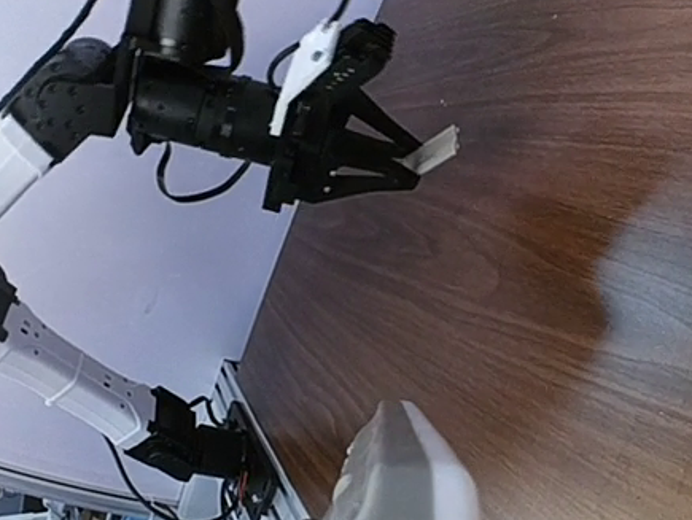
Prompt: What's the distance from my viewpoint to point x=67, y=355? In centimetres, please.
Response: 48.4

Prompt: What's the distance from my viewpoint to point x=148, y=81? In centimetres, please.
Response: 33.0

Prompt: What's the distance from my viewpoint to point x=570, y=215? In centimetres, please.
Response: 31.7

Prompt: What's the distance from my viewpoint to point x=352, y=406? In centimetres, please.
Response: 47.1

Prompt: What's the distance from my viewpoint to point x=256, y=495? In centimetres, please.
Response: 55.6

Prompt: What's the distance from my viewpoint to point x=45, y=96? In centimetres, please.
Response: 30.4

